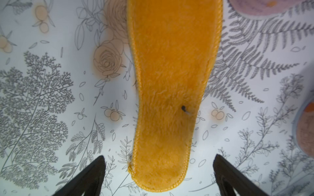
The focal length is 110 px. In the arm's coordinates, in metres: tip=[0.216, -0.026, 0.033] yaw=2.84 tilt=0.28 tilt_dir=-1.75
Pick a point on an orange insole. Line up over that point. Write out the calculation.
Orange insole: at (173, 67)
Going straight down, the gripper lands at: (159, 147)
Gap right in the picture ≈ 0.011 m
Gap up in the picture ≈ 0.075 m
Picture right, in the arm's axes = (cos(yaw), sin(yaw)) = (cos(2.84), sin(2.84)) = (-0.955, 0.297)
Picture up, in the arm's axes = (-sin(yaw), cos(yaw)) = (-0.297, -0.955)
Move = gap right × picture right + gap up × picture up = 0.011 × (-0.955, 0.297) + 0.075 × (-0.297, -0.955) = (-0.033, -0.068) m
Target = tip + move = (0.216, -0.026) + (-0.033, -0.068) = (0.183, -0.094) m
Distance to move = √((-0.033)² + (-0.068)²) = 0.076 m
Lined up before moving (within 0.02 m)? 0.076 ≥ 0.02, so no
